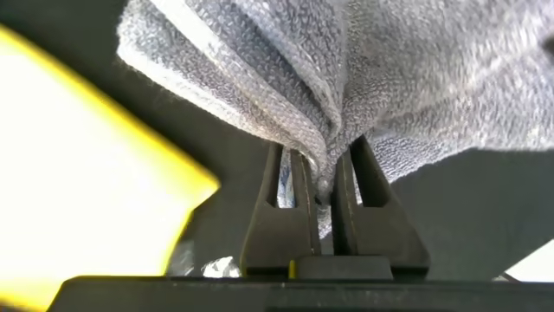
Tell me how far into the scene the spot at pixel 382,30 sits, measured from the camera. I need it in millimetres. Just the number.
116
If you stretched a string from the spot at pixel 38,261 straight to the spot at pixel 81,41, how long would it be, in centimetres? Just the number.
12.3
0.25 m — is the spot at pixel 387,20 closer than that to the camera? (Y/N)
Y.
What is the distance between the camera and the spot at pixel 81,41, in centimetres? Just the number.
16.1
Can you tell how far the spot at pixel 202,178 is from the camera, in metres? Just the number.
0.160
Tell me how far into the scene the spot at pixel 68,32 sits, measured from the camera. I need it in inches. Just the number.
6.2
